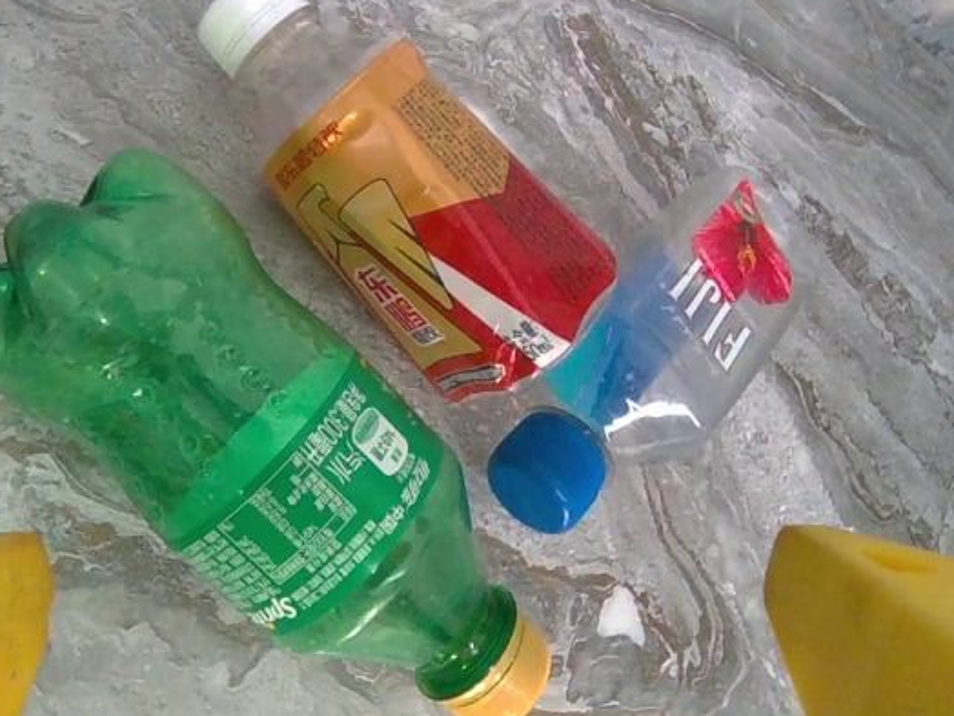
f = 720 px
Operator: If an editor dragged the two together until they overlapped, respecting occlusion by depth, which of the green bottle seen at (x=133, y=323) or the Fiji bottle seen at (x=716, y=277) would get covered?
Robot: the Fiji bottle
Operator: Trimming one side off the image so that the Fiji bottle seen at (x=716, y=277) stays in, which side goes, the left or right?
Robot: left
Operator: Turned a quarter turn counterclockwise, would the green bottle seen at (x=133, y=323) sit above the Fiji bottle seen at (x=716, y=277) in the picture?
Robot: no
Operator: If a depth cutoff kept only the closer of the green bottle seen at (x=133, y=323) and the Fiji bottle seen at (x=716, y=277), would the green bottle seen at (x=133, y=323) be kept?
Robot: yes
